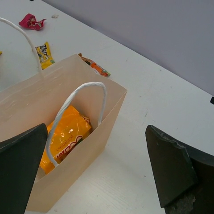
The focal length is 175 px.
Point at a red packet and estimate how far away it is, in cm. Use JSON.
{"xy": [32, 21], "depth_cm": 70.2}
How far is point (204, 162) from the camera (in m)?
0.071
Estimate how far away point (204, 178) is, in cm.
6.5
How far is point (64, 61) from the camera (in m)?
0.284
